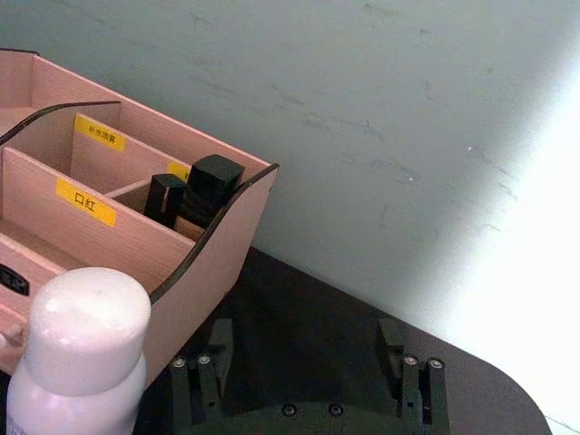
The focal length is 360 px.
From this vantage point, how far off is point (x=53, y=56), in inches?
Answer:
~17.7 in
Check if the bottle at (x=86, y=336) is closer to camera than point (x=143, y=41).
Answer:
yep
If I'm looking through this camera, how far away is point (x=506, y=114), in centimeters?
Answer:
~33.6 cm
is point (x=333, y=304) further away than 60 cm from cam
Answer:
nope
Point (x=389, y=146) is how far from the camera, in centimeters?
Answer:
~37.5 cm
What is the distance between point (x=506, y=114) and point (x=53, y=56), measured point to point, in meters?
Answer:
~0.528 m
